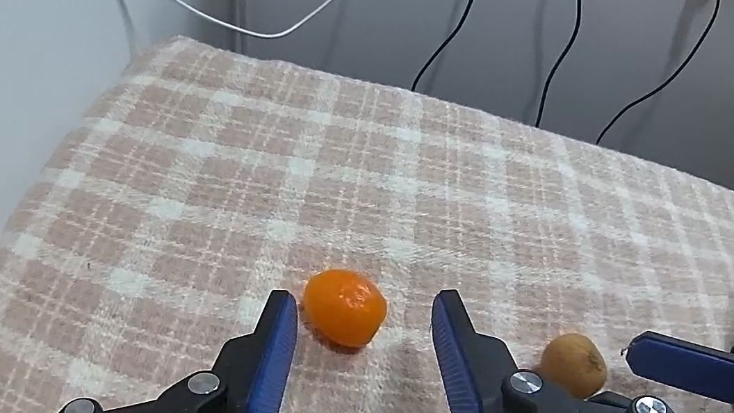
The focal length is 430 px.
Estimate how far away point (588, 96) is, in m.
0.443
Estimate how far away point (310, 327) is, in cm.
14.7
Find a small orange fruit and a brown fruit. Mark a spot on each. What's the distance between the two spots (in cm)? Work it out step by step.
Small orange fruit: at (344, 305), depth ~ 13.6 cm
Brown fruit: at (572, 361), depth ~ 13.5 cm
Gap in the image plane ~ 8.6 cm
Depth gap = 13.6 - 13.5 = 0.1 cm
Total distance = sqrt(gap in the image plane**2 + depth gap**2) = sqrt(8.6**2 + 0.1**2) = 8.6 cm
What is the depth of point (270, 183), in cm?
18.7
